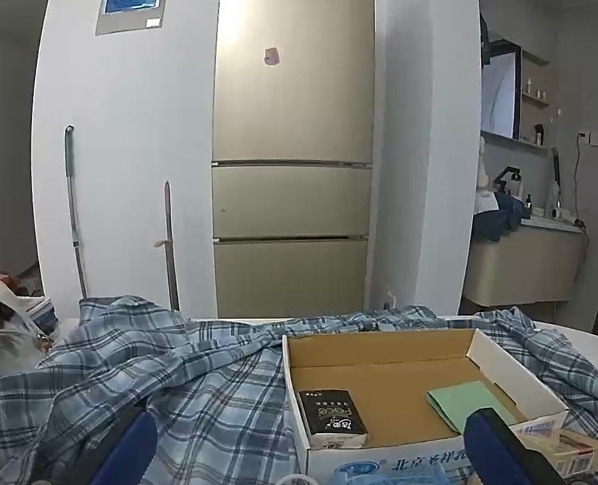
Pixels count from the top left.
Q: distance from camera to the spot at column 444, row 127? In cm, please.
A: 131.6 cm
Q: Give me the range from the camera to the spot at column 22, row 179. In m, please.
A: 2.780 m
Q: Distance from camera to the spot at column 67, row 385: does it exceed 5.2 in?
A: yes
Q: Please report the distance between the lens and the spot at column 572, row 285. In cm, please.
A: 159.8 cm
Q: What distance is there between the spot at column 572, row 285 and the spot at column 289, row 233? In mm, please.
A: 1567 mm
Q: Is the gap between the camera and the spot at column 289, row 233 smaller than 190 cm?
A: yes
